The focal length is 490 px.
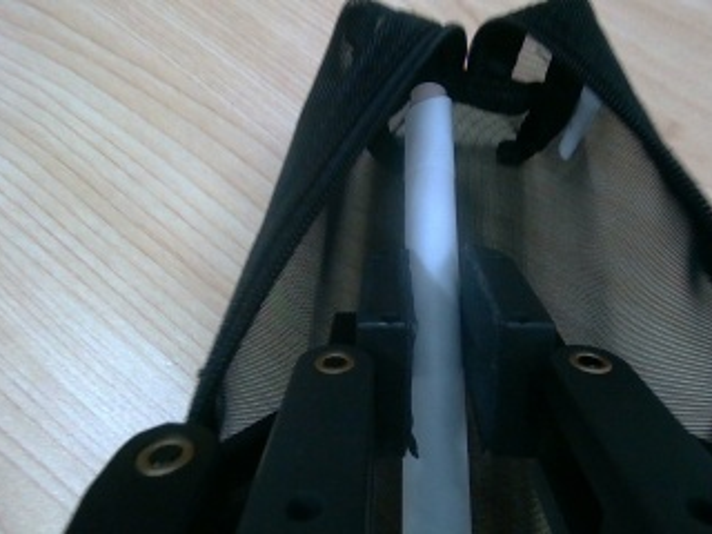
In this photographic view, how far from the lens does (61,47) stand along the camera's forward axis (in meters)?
0.196

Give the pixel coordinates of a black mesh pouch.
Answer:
(630, 254)

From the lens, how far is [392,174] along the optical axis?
0.163 metres

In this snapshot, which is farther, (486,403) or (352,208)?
(352,208)

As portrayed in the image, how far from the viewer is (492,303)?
80 millimetres

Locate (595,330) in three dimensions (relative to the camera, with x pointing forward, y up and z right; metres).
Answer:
(0.141, -0.019, 0.072)

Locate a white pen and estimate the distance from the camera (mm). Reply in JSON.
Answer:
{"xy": [439, 223], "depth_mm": 116}

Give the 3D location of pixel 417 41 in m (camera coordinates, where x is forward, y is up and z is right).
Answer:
(0.085, 0.040, 0.011)

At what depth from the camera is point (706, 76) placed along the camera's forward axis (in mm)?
173

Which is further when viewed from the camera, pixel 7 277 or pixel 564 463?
pixel 7 277

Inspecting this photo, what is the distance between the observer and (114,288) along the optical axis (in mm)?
161

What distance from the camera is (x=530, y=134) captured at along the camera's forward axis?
0.147 m

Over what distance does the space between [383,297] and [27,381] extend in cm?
12.7

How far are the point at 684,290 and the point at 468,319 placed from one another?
87mm

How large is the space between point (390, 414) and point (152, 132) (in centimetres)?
14.7

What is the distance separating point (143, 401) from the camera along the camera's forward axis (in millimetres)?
148

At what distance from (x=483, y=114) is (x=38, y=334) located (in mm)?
155

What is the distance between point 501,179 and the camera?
6.42 inches
